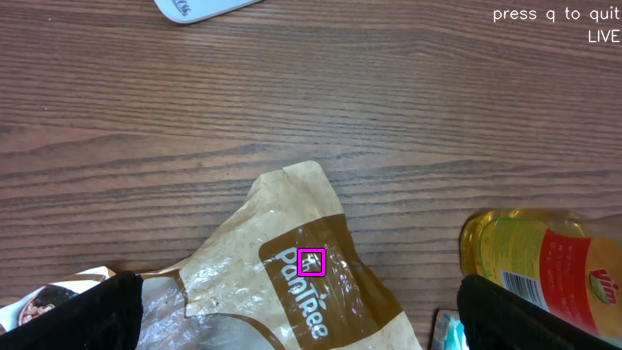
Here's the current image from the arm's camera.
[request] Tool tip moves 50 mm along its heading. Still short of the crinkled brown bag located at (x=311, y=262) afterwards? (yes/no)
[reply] Yes.
